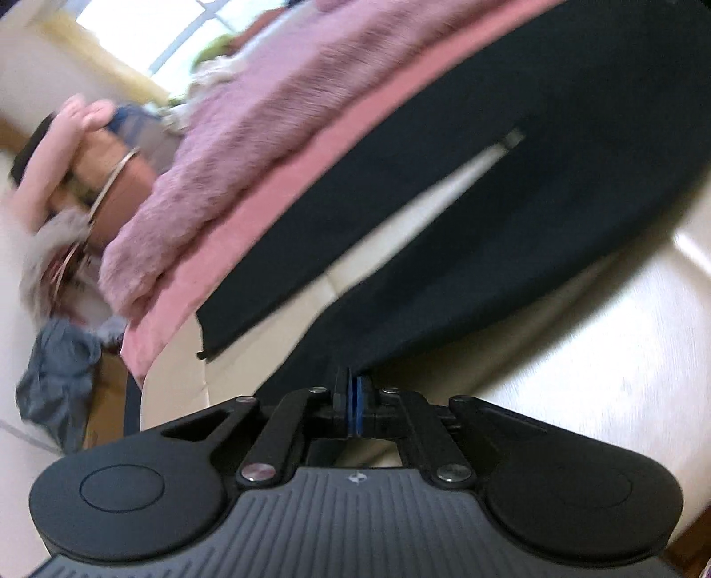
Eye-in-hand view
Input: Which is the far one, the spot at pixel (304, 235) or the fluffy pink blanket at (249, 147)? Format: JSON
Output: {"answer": "fluffy pink blanket at (249, 147)"}
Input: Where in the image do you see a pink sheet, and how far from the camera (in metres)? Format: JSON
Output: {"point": [276, 209], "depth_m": 0.44}
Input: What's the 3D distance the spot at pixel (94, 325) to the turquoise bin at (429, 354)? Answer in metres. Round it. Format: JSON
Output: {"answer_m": null}
